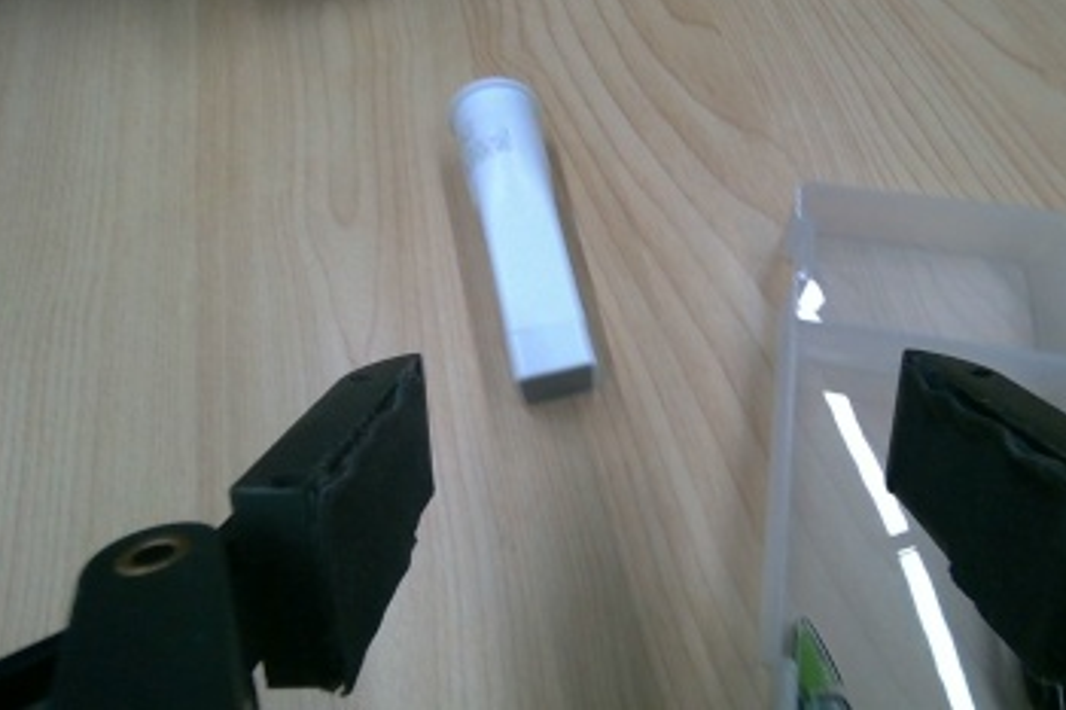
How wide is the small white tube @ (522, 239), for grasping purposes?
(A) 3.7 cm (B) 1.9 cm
B
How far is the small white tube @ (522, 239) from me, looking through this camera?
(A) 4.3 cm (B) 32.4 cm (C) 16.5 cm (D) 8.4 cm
C
